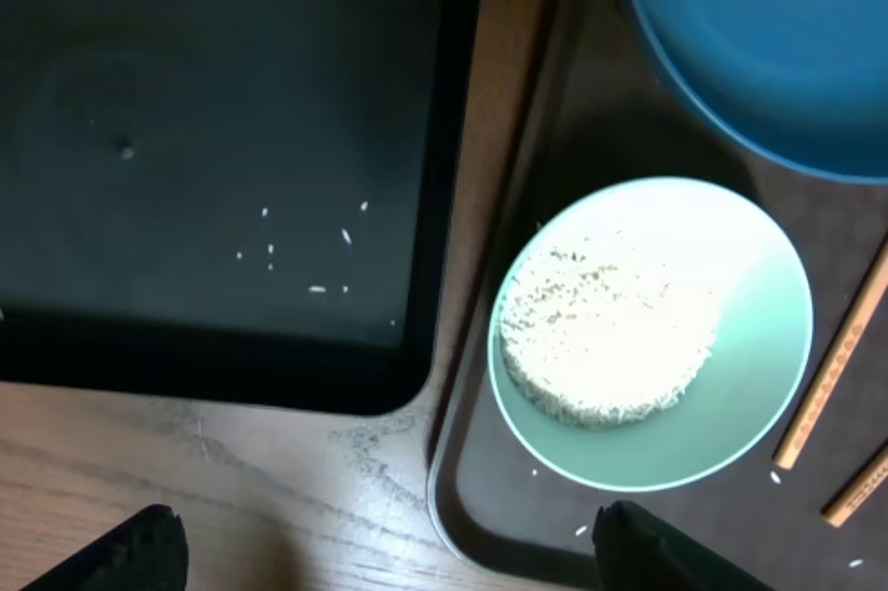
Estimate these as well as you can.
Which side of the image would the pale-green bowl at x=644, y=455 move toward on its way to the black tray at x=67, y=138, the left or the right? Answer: left
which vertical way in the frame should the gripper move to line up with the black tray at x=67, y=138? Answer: up
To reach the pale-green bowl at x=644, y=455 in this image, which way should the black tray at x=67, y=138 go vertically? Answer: down
